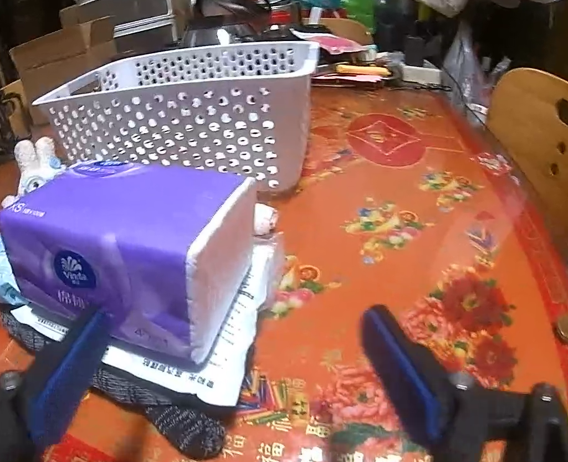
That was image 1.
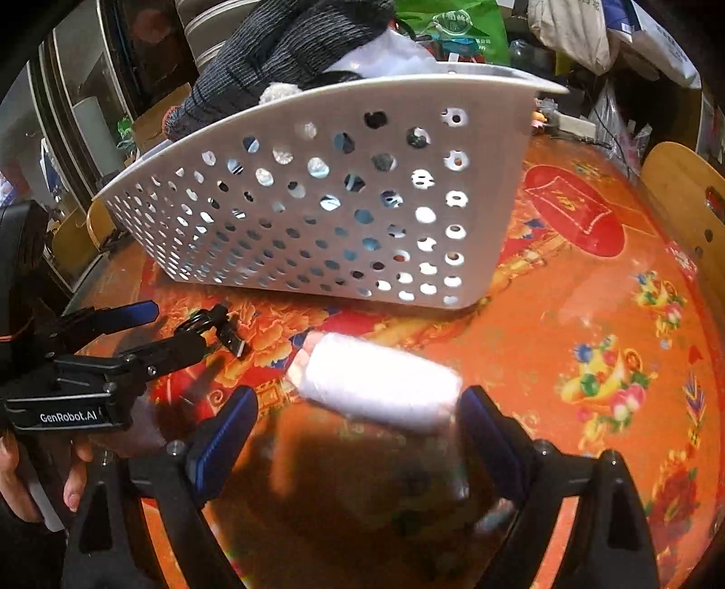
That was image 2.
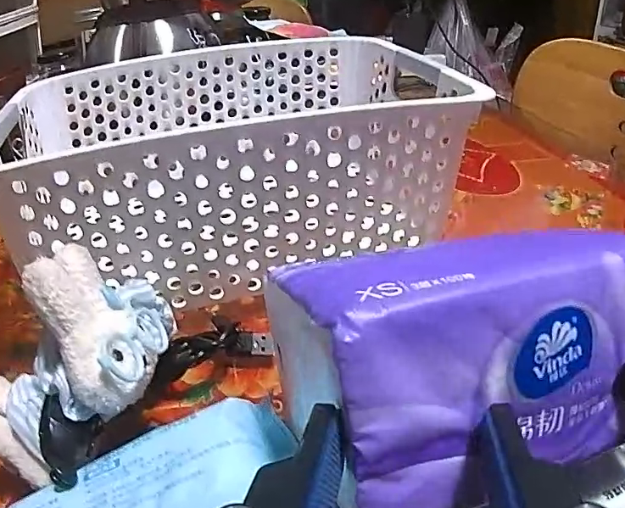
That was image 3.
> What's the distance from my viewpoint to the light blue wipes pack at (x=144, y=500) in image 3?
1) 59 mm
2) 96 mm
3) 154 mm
3) 154 mm
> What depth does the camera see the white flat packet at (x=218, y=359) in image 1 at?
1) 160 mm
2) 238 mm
1) 160 mm
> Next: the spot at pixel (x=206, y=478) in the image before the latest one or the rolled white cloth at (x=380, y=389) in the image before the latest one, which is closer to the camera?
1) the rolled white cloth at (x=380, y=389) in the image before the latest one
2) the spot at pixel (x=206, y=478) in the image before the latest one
2) the spot at pixel (x=206, y=478) in the image before the latest one
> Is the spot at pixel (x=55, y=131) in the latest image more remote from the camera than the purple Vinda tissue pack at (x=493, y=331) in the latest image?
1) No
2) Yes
2) Yes
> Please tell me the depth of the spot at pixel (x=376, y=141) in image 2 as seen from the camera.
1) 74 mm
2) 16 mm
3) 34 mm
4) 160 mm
1) 74 mm
